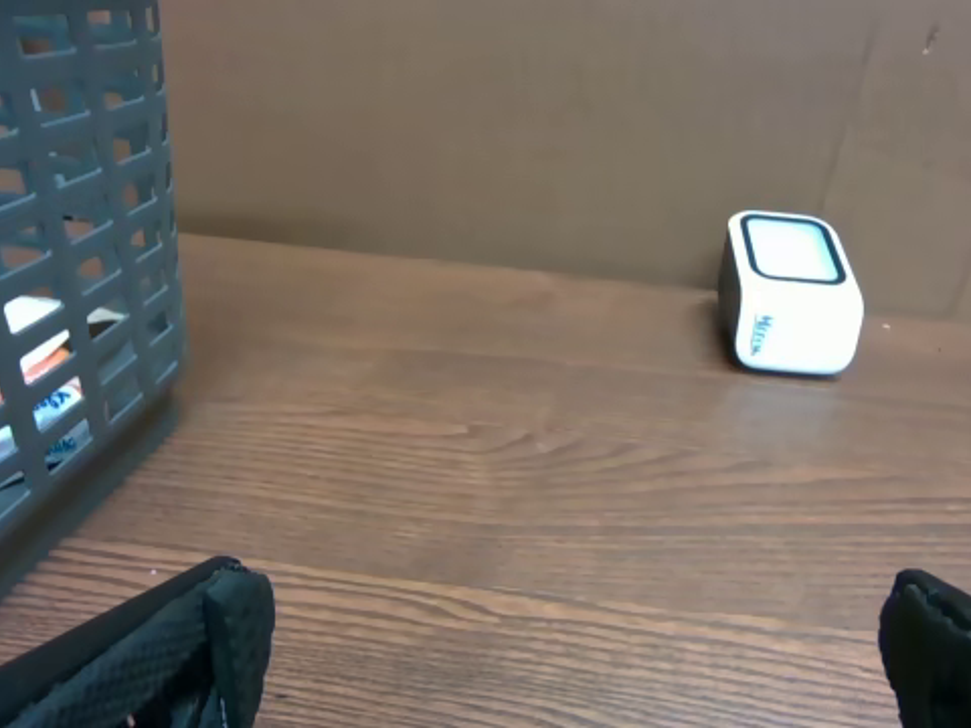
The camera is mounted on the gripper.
Q: Give the two-axis move, ignoring depth, that centers the gripper on the grey gridded bin @ column 47, row 213. Give it in mm. Roughly is fine.
A: That's 193 millimetres left and 17 millimetres up.
Q: How far is it, along the gripper's heading, from the fingertips to the grey gridded bin @ column 47, row 213 in mm? Roughly is fine.
A: 169 millimetres.
